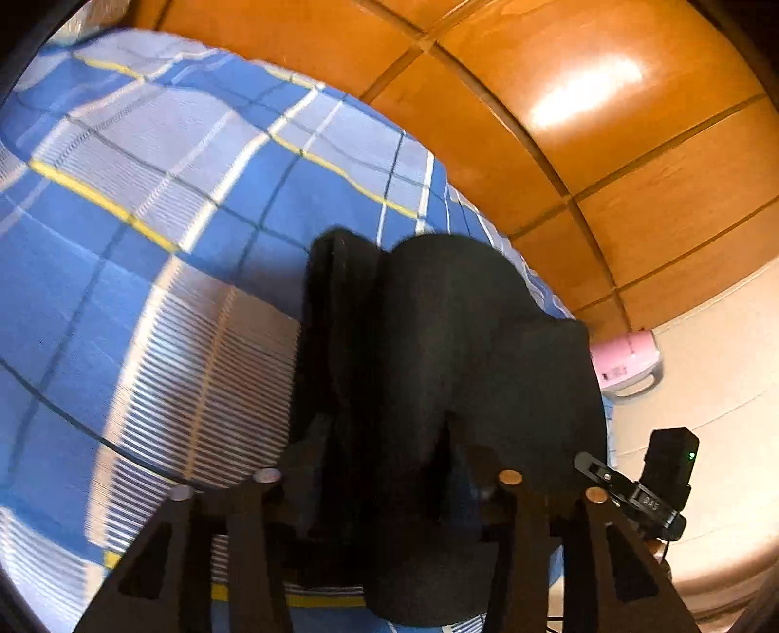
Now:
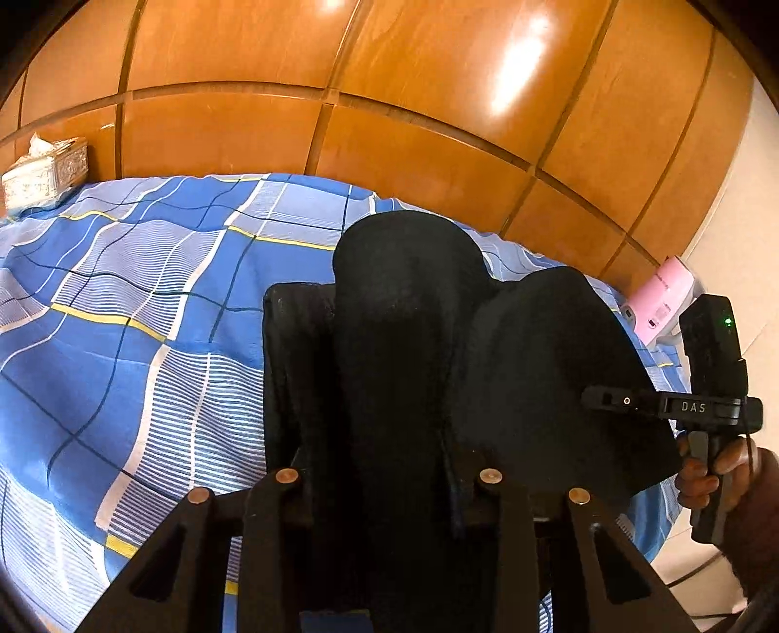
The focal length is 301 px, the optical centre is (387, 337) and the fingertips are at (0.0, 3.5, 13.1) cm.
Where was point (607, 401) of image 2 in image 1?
[593, 470]
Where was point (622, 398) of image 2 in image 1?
[604, 473]
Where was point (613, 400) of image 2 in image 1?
[598, 472]
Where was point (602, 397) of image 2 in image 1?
[590, 465]
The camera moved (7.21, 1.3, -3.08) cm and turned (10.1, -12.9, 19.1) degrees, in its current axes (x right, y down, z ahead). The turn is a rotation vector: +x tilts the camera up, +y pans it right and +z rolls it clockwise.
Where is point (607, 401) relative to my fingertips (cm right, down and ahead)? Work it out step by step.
Match in image 1: (593, 470)
Lens distortion: too large to triangulate
Depth ≈ 17.4 cm
Right of the camera ≈ 16.1 cm
Down from the camera ≈ 4.7 cm
From the fingertips = (right, down, depth) - fingertips = (16.1, 4.7, 17.4) - (0.0, 3.5, 13.1) = (16.1, 1.2, 4.3) cm
Between the fingers? no
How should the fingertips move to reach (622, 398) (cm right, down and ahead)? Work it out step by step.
Match in image 1: (604, 473)
Lens distortion: too large to triangulate
Depth ≈ 16.6 cm
Right of the camera ≈ 17.1 cm
Down from the camera ≈ 4.5 cm
From the fingertips = (right, down, depth) - fingertips = (17.1, 4.5, 16.6) - (0.0, 3.5, 13.1) = (17.1, 1.0, 3.5) cm
Between the fingers? no
